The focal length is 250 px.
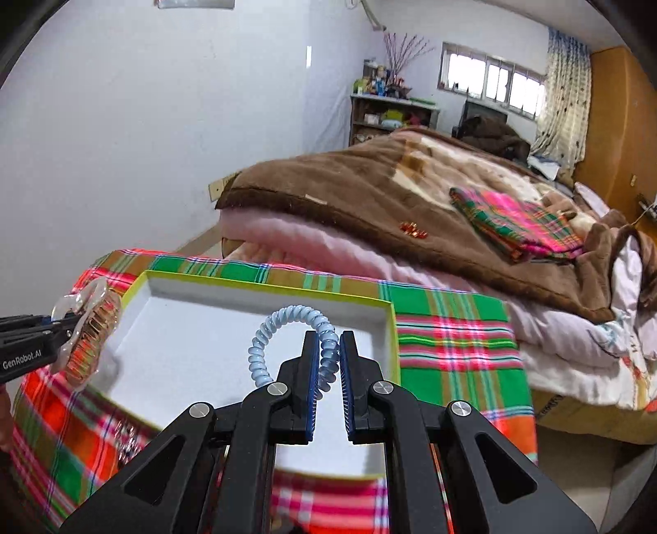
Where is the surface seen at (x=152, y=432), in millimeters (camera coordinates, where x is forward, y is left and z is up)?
(142, 144, -129)

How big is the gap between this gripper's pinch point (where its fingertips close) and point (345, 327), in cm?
11.0

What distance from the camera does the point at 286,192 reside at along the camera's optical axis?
0.418m

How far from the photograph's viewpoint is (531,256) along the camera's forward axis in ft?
1.325

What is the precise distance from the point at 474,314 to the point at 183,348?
313 mm

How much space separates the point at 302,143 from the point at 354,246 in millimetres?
1414

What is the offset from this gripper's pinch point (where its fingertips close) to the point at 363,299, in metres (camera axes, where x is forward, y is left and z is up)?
(0.097, -0.032, 0.016)

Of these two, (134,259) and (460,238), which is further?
(460,238)

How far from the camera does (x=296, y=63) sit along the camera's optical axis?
43.20 inches

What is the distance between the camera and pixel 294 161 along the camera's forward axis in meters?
0.504

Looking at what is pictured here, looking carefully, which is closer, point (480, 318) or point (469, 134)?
point (480, 318)

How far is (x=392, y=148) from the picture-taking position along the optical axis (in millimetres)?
696

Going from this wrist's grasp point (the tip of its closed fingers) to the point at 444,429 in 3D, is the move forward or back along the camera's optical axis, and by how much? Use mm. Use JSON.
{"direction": "back", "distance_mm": 72}

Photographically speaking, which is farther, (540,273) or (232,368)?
(540,273)

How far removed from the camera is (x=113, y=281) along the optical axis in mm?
264

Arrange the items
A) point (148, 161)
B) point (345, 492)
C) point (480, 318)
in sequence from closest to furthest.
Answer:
point (345, 492) → point (480, 318) → point (148, 161)

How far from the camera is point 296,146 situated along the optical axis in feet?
4.804

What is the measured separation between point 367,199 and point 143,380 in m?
0.443

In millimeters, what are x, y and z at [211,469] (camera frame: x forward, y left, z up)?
(48, 31, -51)

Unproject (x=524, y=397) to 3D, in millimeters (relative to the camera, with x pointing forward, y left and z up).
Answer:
(172, -197, -121)

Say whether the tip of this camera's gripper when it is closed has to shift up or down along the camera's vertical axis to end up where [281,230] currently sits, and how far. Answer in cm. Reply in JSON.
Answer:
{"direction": "up", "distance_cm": 11.2}

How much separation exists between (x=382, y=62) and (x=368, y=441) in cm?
270.6

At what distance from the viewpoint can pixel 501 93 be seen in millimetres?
1425

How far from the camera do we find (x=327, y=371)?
0.114 meters

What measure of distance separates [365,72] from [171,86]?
190.0 cm

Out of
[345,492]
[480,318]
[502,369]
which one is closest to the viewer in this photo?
[345,492]
